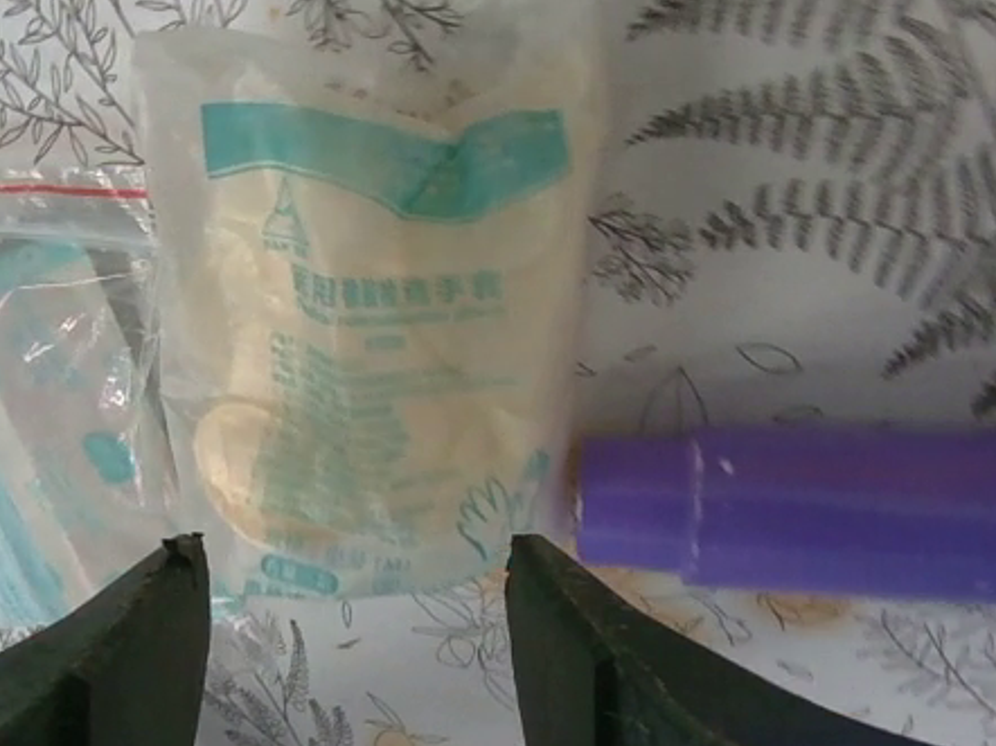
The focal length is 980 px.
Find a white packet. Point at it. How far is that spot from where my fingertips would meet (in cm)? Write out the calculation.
Where the fingertips would meet: pixel (355, 555), depth: about 14.9 cm
White packet: pixel (368, 199), depth: about 15.2 cm
Ahead = object depth - fingertip depth = 15.2 - 14.9 = 0.3 cm
Right of the fingertips: about 0.2 cm
Down from the fingertips: about -5.5 cm
Total distance = sqrt(ahead^2 + right^2 + down^2) = sqrt(0.3^2 + 0.2^2 + (-5.5)^2) = 5.5 cm
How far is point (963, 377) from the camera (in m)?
0.184
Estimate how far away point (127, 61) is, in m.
0.183
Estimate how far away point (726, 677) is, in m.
0.091
